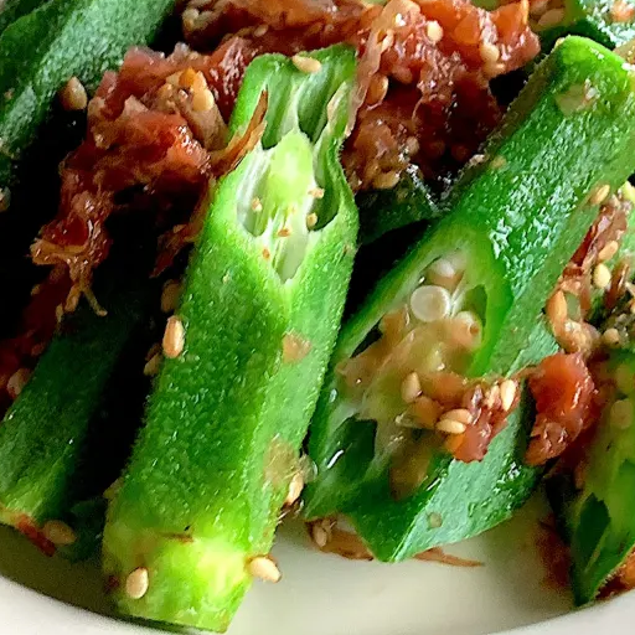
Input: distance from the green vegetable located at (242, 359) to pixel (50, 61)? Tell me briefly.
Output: Estimated: 4.1 cm.
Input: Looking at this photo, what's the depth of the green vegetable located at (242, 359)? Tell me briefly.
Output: Roughly 15.3 cm from the viewpoint.
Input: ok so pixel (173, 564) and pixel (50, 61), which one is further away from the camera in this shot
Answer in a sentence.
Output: I'd go with pixel (50, 61).
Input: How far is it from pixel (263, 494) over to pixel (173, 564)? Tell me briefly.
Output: roughly 1.0 cm
